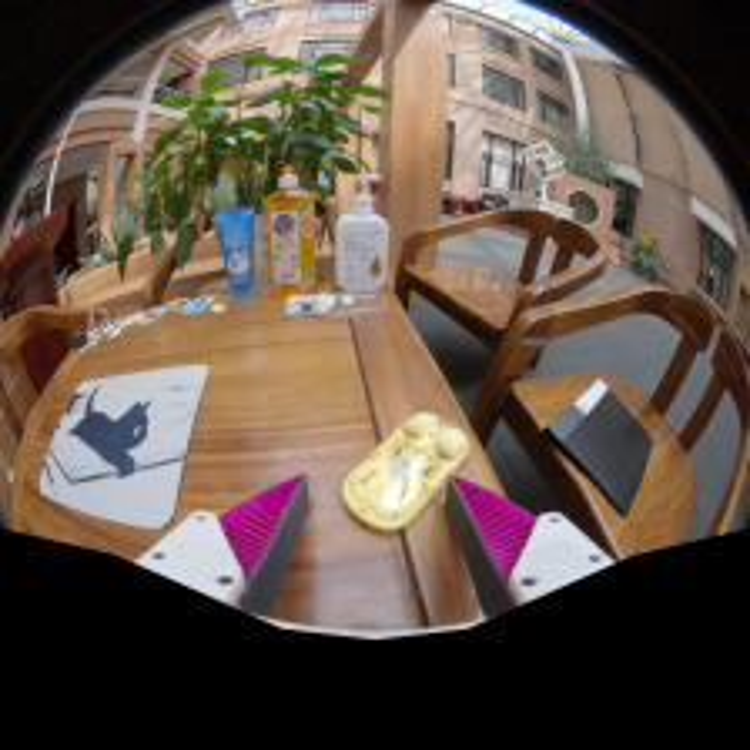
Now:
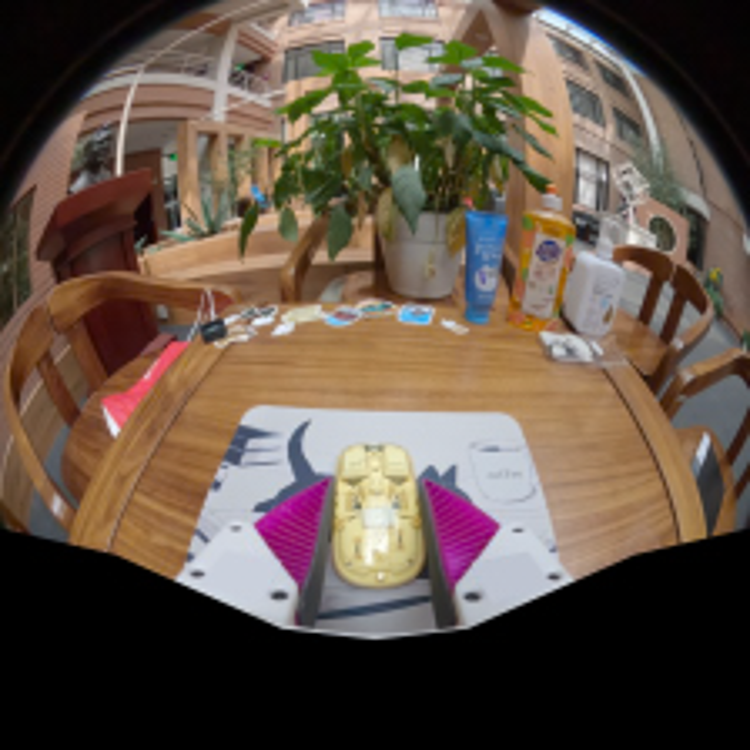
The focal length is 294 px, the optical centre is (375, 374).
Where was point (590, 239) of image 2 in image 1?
hidden
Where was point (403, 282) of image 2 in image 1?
hidden
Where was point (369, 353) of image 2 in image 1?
[149, 338]
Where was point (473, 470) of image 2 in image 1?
[158, 403]
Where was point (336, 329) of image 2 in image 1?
[143, 326]
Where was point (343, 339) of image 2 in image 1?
[141, 332]
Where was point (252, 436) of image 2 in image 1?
[78, 398]
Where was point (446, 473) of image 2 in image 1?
[144, 405]
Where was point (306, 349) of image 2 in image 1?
[119, 343]
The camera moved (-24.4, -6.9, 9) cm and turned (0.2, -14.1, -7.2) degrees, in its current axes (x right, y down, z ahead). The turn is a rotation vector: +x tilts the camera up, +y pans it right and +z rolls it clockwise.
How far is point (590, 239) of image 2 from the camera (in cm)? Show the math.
Same point in image 1: hidden, so can't triangulate
Depth by eye ≈ 437.9 cm
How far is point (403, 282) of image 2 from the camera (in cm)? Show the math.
Same point in image 1: hidden, so can't triangulate
Depth by eye ≈ 83.2 cm
